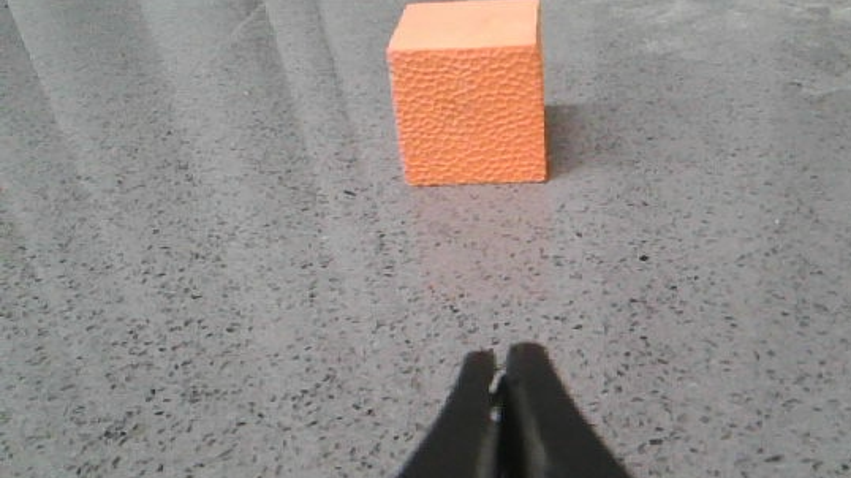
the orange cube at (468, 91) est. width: 2.3 in
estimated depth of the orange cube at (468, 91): 11.9 in
